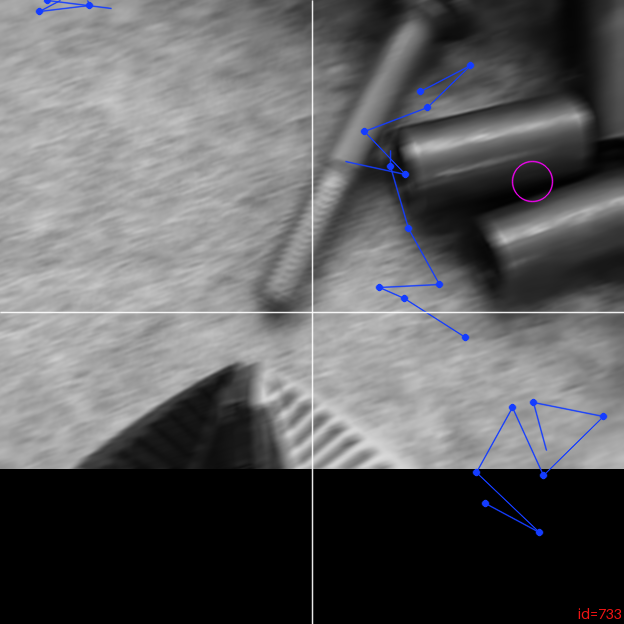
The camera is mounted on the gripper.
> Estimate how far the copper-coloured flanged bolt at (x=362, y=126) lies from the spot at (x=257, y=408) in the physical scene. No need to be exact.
5 centimetres
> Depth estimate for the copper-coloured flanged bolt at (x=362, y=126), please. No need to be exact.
12 centimetres
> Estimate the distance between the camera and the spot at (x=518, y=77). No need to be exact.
13 centimetres
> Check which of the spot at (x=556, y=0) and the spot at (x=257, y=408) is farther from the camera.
The spot at (x=556, y=0)
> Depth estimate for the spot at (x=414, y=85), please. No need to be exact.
13 centimetres
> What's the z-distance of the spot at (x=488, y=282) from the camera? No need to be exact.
13 centimetres
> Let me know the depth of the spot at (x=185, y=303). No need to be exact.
12 centimetres
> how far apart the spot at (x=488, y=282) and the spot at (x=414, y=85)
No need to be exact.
4 centimetres
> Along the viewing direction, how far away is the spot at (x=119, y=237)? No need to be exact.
12 centimetres
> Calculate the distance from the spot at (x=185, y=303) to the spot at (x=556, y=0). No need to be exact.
9 centimetres
